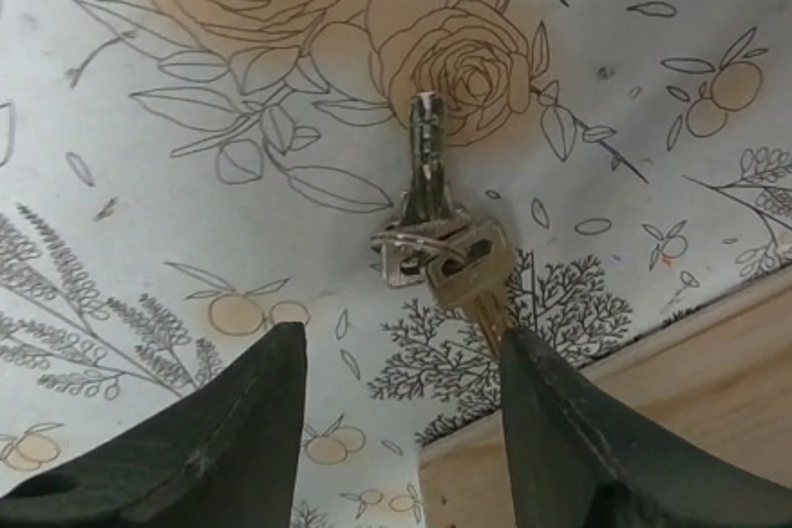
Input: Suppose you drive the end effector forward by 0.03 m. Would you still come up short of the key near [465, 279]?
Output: no
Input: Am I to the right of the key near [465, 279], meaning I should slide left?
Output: no
